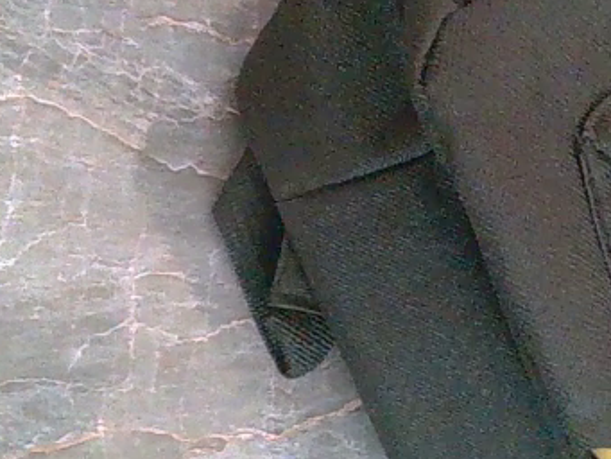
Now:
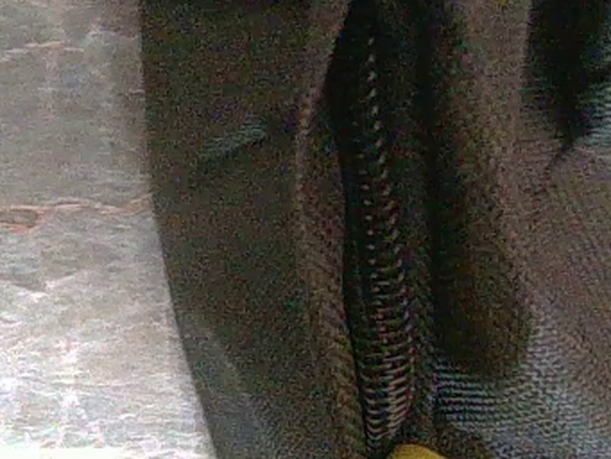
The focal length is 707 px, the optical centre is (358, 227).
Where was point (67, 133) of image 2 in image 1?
[249, 382]
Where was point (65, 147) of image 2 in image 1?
[247, 392]
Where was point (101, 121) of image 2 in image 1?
[271, 372]
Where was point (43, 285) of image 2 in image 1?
out of view
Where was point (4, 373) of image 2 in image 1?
out of view
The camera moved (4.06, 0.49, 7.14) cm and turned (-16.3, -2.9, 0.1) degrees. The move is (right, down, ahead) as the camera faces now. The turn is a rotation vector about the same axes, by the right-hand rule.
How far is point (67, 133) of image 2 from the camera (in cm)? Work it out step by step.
In image 1: (249, 382)
Lens distortion: small
Without the rotation = (249, 382) rotated by (16.3, 2.9, -0.1) degrees = (288, 178)
Shift in x = 288 - 67 = 221 px
Pixels from centre = 288 - 358 = -70 px
Depth = (focal length * move right - pixels from centre * move ahead) / shift = (707 * 4.06 - (-70) * 7.14) / 221 = (2870.42 - (-499.8)) / 221 = 3370.22 / 221 = 15.2 cm
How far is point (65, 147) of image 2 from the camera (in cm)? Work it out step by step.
In image 1: (247, 392)
Lens distortion: small
Without the rotation = (247, 392) rotated by (16.3, 2.9, -0.1) degrees = (286, 188)
Shift in x = 286 - 65 = 221 px
Pixels from centre = 286 - 358 = -72 px
Depth = (focal length * move right - pixels from centre * move ahead) / shift = (707 * 4.06 - (-72) * 7.14) / 221 = (2870.42 - (-514.08)) / 221 = 3384.5 / 221 = 15.3 cm
